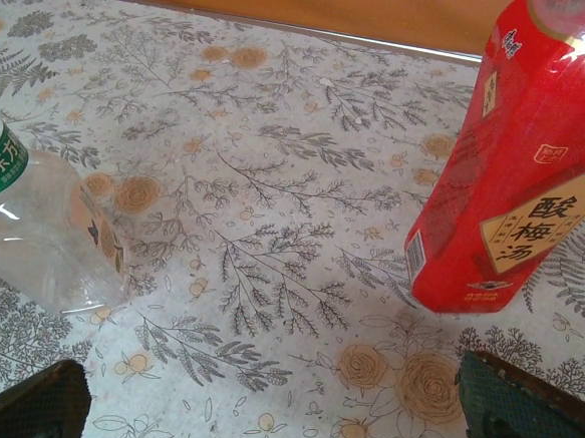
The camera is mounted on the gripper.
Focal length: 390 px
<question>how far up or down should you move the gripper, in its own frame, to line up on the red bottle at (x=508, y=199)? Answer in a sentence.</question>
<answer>To bring the jaws onto the red bottle at (x=508, y=199) vertically in the wrist view, the gripper should travel 1.8 cm up.</answer>
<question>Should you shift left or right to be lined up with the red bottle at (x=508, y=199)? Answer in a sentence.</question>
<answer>To center on the red bottle at (x=508, y=199), the arm must translate right.</answer>
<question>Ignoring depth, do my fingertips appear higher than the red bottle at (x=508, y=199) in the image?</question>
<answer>No.</answer>
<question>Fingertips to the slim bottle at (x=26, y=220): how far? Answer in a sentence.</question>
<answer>The slim bottle at (x=26, y=220) sits 15.8 cm from the gripper's fingertips.</answer>
